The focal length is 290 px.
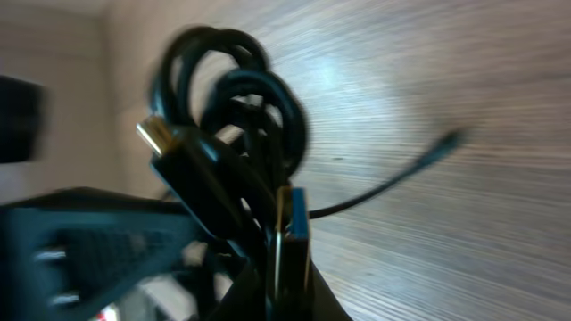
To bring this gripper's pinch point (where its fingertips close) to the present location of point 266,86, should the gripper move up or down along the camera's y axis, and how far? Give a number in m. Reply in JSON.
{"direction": "up", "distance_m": 0.066}

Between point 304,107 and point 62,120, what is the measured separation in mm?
777

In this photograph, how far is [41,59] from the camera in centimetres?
73.4

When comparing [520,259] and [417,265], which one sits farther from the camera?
[417,265]

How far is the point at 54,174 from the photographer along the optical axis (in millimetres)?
763

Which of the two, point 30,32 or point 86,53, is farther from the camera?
point 86,53

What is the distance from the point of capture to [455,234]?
212mm

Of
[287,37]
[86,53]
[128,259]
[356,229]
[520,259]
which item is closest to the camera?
[128,259]

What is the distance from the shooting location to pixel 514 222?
0.608ft

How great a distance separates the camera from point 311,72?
28.4 cm

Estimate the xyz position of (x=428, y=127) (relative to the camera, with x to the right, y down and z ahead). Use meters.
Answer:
(0.109, -0.024, 0.215)

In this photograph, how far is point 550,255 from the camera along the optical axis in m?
0.175

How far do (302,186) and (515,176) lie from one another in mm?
184

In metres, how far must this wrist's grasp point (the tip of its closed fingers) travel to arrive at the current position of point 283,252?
0.029

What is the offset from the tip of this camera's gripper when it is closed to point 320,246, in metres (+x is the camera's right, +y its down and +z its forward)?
(0.041, 0.058, 0.214)

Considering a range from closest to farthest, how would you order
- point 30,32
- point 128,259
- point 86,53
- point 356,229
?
1. point 128,259
2. point 356,229
3. point 30,32
4. point 86,53

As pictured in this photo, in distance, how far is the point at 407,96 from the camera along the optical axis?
22.2 centimetres

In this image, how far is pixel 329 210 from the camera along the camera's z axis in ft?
0.960

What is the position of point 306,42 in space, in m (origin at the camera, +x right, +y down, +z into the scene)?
(0.023, -0.115, 0.283)

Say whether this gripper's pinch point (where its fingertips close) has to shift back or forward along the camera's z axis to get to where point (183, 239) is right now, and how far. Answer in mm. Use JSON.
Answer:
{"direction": "forward", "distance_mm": 34}

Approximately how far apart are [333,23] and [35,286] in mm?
268

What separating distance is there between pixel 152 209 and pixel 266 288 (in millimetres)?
81

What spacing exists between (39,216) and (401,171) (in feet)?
0.749

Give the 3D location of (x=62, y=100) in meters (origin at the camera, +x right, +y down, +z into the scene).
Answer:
(-0.589, -0.160, 0.768)

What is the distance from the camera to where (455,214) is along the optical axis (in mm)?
210

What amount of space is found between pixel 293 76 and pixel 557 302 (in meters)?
0.266

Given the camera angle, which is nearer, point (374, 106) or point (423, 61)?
point (423, 61)
